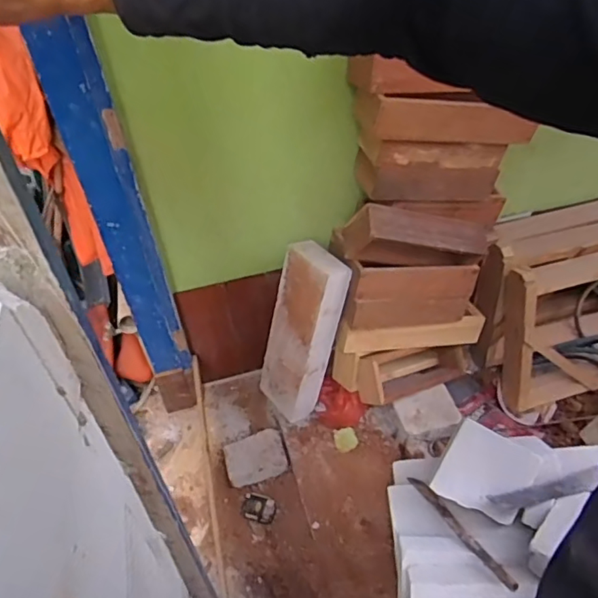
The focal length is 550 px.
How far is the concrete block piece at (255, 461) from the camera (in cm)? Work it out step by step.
Endpoints: (225, 469), (284, 449)
Real span ≈ 21.3 cm
Apparent span = sqrt((284 - 225)^2 + (469 - 449)^2) = 62 px
Distance from the camera = focal length * real span / apparent span = 550 * 21.3 / 62 = 189.0 cm
